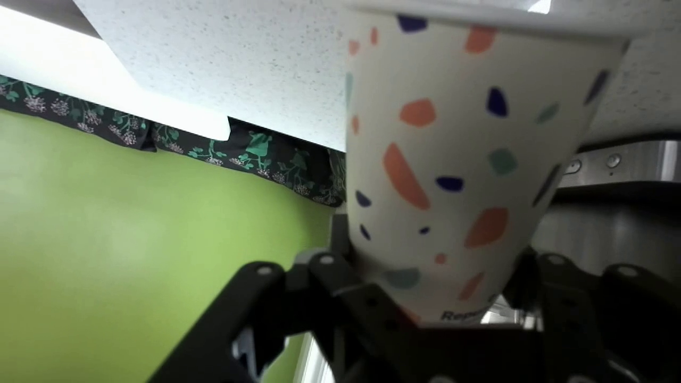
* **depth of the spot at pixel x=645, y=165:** 0.231 metres
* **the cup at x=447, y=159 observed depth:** 0.092 metres
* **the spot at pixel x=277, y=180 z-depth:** 2.128 metres
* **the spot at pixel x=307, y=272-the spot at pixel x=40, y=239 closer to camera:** the spot at pixel x=307, y=272
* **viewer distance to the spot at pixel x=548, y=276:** 0.112 metres
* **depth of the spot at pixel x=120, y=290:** 1.981 metres
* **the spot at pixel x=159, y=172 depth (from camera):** 2.038 metres
